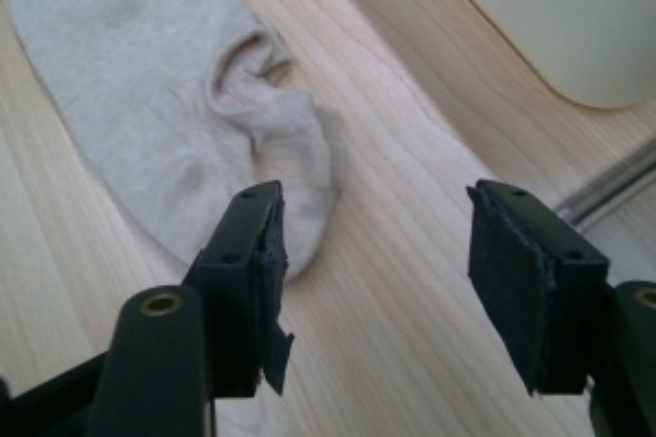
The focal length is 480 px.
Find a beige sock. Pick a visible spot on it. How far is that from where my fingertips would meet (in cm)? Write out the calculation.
Where the fingertips would meet: at (374, 212), depth ≈ 11.2 cm
Beige sock: at (159, 60), depth ≈ 19.7 cm
Ahead = object depth - fingertip depth = 19.7 - 11.2 = 8.5 cm
Right of the fingertips ≈ -8.3 cm
Down from the fingertips ≈ -5.8 cm
Straight-line distance = √(ahead² + right² + down²) = √(8.5² + (-8.3)² + (-5.8)²) = 13.2 cm
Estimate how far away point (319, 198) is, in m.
0.175
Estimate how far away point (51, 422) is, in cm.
6.1
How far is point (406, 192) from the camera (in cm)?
17.4
